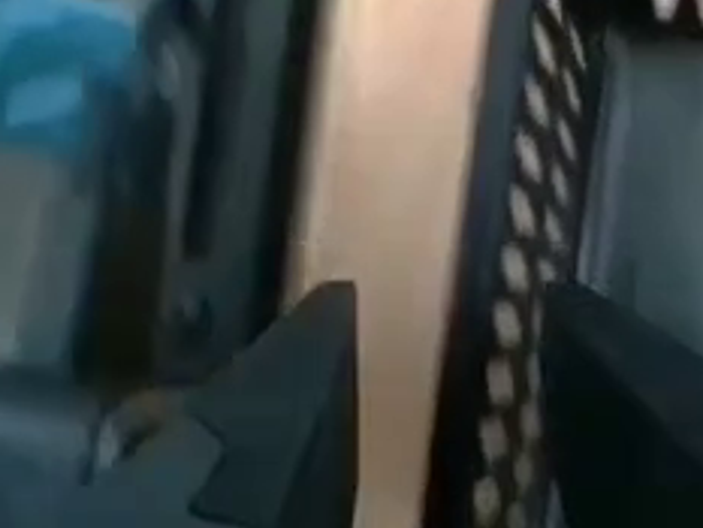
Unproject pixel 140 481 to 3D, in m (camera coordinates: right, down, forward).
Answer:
(-0.013, 0.013, 0.064)

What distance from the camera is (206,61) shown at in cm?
16.3

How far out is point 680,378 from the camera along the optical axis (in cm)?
7.9

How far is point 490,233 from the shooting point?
0.368 feet

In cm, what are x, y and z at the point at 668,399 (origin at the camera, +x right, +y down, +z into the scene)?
(2.5, 1.0, 7.7)

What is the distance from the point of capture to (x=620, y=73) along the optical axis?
163 millimetres

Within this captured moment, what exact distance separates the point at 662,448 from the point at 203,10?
0.376ft

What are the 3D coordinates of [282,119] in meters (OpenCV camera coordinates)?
(-0.012, -0.025, 0.166)

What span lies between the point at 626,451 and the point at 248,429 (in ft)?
0.11

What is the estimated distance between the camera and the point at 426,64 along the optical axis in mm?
168

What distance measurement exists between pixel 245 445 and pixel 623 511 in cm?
3.8

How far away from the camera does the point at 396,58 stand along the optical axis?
16.9 centimetres

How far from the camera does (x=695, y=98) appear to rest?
16.0 cm

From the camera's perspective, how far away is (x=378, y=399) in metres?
0.16

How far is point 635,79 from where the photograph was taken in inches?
6.39

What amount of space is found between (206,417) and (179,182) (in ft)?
0.29
